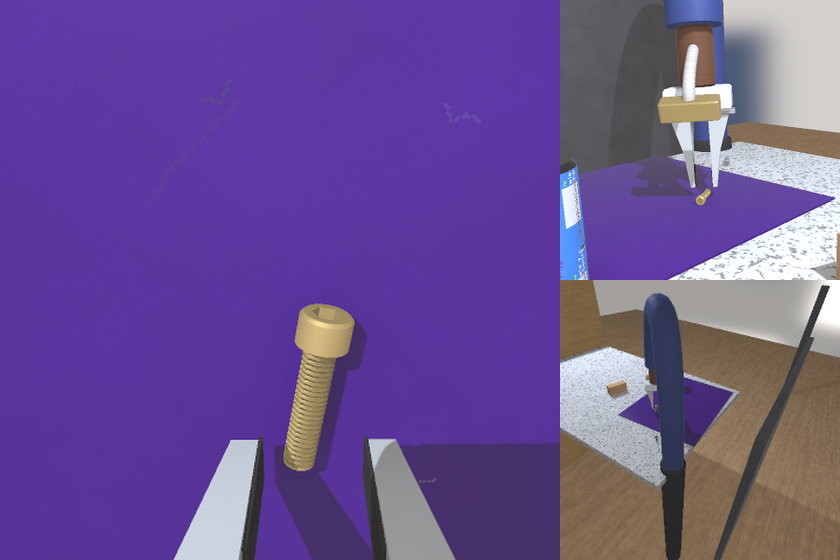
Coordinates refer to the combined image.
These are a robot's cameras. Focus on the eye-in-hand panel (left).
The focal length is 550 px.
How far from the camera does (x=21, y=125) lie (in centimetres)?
11.9

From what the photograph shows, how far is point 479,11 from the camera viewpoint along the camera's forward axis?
105mm

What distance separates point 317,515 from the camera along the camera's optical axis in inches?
5.79

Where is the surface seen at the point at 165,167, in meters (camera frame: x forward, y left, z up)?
(0.119, 0.025, 0.024)

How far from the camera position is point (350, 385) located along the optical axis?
133mm

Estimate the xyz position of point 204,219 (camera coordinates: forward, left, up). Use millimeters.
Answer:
(122, 17, 13)

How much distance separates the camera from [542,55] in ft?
0.348

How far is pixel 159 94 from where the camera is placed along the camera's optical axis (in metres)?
0.114

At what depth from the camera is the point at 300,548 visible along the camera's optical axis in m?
0.151

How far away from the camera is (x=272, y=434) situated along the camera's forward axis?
140 millimetres
